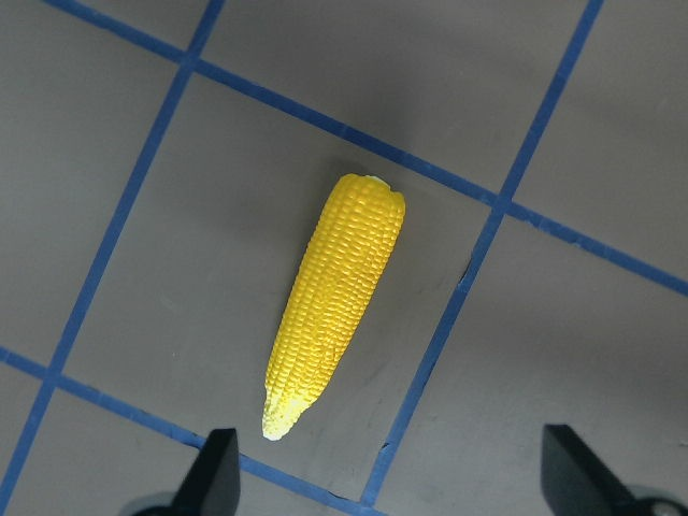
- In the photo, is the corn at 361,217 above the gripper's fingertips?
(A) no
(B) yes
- (B) yes
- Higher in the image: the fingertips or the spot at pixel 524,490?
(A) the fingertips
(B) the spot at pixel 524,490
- (A) the fingertips
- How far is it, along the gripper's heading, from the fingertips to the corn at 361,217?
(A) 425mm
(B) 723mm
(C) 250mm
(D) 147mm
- (D) 147mm
